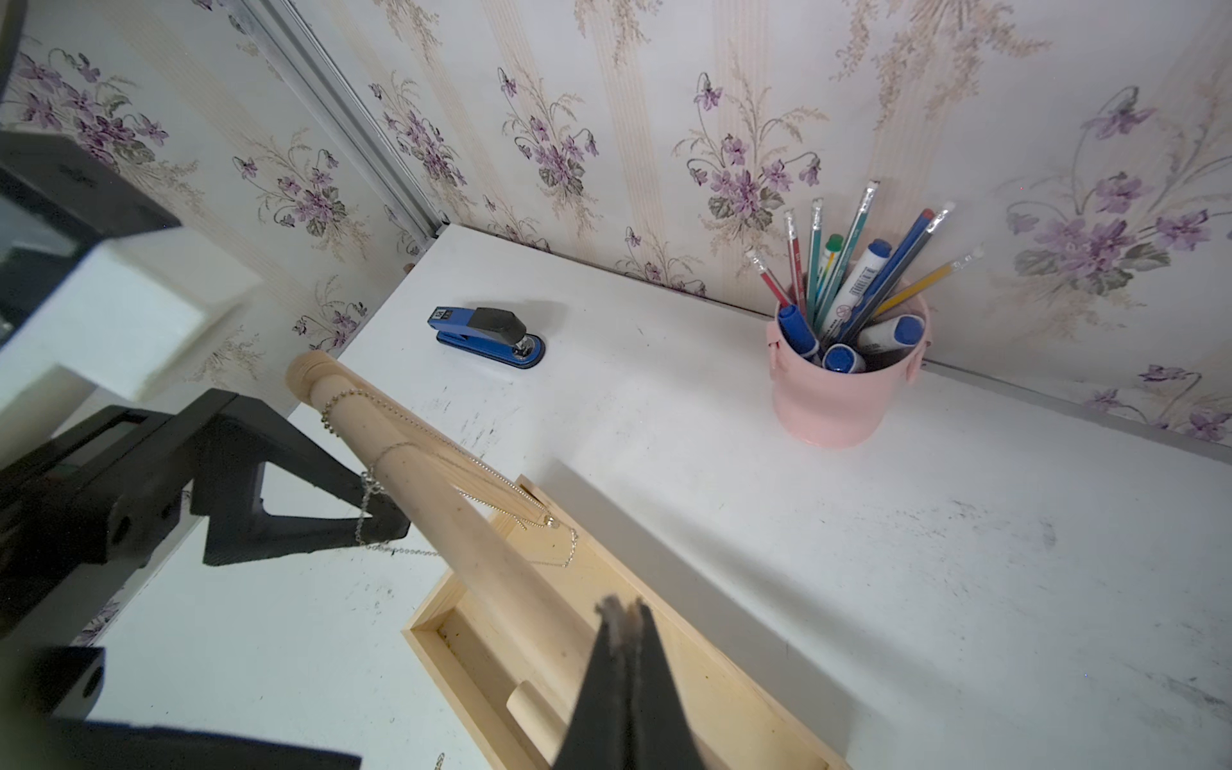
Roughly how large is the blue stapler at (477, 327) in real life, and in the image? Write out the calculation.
True size ≈ 14.5 cm
Edge pixels: (433, 313), (544, 349)
Size in the image = √((544 - 433)² + (349 - 313)²) = 117 px
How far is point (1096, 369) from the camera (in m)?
0.333
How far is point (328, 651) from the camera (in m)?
0.402
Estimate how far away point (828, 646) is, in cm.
30.8
